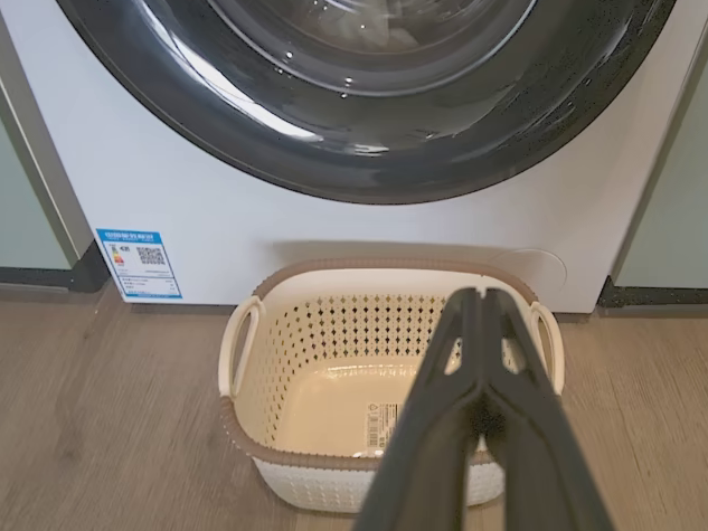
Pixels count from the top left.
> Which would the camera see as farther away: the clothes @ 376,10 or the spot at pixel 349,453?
The spot at pixel 349,453
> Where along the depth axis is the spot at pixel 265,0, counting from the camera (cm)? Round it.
47cm
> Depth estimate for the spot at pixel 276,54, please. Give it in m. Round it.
0.49m
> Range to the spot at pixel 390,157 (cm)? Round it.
50cm
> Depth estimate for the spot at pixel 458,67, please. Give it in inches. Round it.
18in
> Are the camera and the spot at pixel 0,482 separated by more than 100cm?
No
